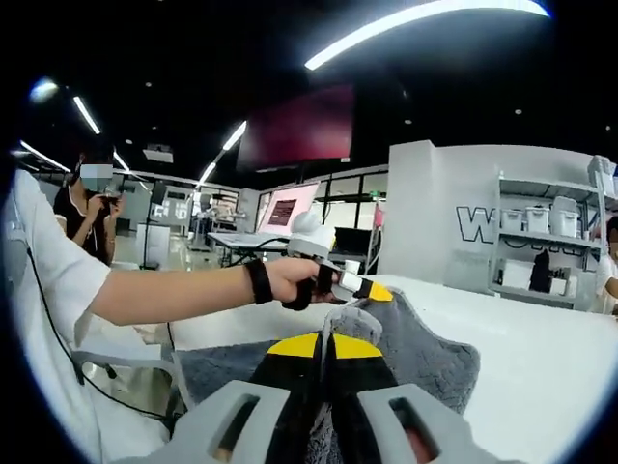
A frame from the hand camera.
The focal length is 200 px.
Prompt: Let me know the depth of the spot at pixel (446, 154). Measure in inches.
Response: Somewhere near 94.0 in.

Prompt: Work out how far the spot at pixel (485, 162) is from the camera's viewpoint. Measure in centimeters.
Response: The spot at pixel (485, 162) sits about 195.1 cm away.

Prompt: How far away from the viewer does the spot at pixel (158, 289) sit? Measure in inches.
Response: The spot at pixel (158, 289) sits about 7.7 in away.

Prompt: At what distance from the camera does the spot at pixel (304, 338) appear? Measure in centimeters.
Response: That's 10.3 cm.

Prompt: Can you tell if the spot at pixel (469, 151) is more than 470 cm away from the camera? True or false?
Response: False.

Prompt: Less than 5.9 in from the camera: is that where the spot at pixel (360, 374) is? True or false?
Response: True.

